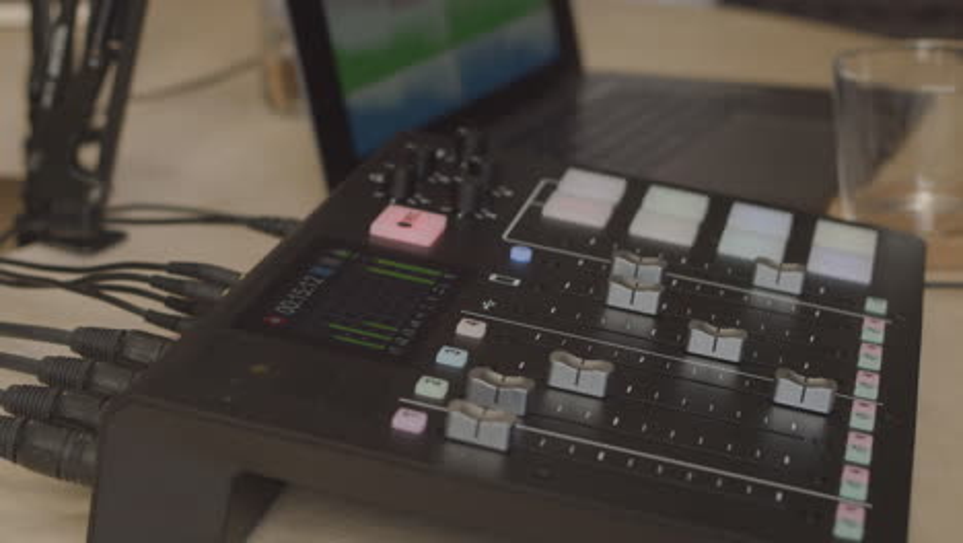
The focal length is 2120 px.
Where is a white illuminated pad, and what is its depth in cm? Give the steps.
Location: (593, 186)
Endpoints: (560, 182), (624, 190)
Apparent size = √((624 - 560)² + (190 - 182)²) = 64 px
Physical size ≈ 2.9 cm
Depth = focal length · physical size / apparent size = 2120 · 2.9 / 64 = 96.1 cm
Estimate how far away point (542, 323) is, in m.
0.834
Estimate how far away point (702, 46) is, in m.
1.418
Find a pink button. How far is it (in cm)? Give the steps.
Location: (408, 225)
Endpoints: (371, 223), (445, 227)
Apparent size = √((445 - 371)² + (227 - 223)²) = 74 px
Physical size ≈ 3.1 cm
Depth = focal length · physical size / apparent size = 2120 · 3.1 / 74 = 88.8 cm
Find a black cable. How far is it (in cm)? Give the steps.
Location: (198, 81)
Endpoints: (132, 101), (260, 62)
Apparent size = √((260 - 132)² + (101 - 62)²) = 134 px
Physical size ≈ 8.1 cm
Depth = focal length · physical size / apparent size = 2120 · 8.1 / 134 = 128.1 cm
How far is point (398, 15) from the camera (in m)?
1.116
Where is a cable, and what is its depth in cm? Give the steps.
Location: (202, 219)
Endpoints: (108, 210), (299, 225)
Apparent size = √((299 - 108)² + (225 - 210)²) = 192 px
Physical size ≈ 9.2 cm
Depth = focal length · physical size / apparent size = 2120 · 9.2 / 192 = 101.6 cm
